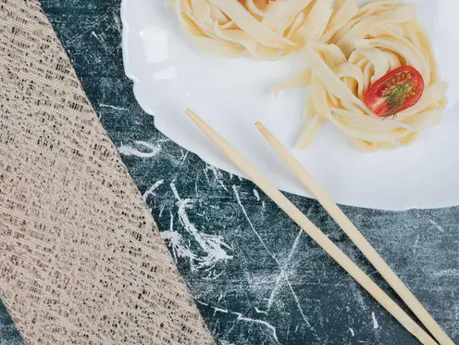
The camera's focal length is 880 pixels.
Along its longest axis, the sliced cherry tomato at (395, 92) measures 37 mm.
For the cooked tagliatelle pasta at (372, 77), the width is 90 mm.
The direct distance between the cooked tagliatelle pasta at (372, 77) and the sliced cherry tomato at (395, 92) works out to 19 mm.
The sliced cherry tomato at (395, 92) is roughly 23 mm across.
